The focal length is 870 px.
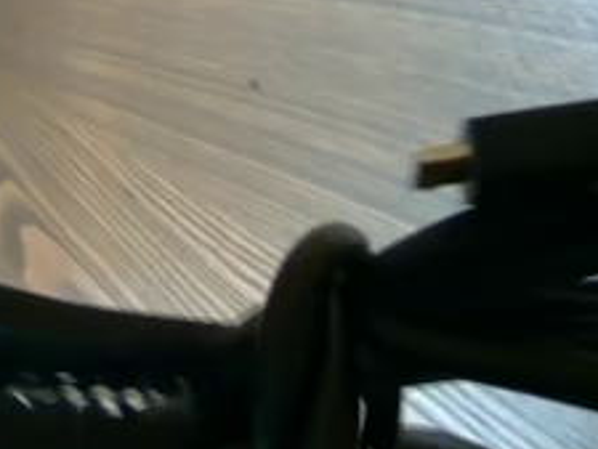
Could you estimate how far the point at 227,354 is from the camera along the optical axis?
12.5 centimetres

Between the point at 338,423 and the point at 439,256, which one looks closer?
the point at 338,423

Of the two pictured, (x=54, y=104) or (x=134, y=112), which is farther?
(x=54, y=104)

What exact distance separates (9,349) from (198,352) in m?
0.03

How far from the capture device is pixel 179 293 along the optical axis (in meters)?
0.42

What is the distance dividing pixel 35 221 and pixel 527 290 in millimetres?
520

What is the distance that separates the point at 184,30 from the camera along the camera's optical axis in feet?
1.22

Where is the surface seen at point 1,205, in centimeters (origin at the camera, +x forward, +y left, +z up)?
(65.9, 22.7, 1.5)

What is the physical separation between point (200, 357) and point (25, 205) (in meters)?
0.51

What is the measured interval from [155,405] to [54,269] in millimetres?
471

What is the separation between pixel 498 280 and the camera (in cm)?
11.7

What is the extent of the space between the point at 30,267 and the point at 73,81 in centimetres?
18.2

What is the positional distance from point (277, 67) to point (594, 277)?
0.21m

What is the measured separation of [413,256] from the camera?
114 millimetres

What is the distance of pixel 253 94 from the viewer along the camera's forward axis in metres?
0.33

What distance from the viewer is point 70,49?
49.0 cm

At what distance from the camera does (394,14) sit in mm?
260

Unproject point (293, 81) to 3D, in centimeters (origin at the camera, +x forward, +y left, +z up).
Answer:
(30.9, 0.2, 5.2)

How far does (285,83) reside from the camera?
31.4 cm

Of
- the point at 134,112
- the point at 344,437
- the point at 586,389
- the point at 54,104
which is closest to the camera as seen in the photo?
the point at 344,437

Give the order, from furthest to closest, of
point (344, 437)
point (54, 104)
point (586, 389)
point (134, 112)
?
point (54, 104), point (134, 112), point (586, 389), point (344, 437)

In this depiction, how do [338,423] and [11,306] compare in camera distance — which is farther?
[11,306]

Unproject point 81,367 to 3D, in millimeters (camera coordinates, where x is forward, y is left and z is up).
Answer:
(125, 31, -20)
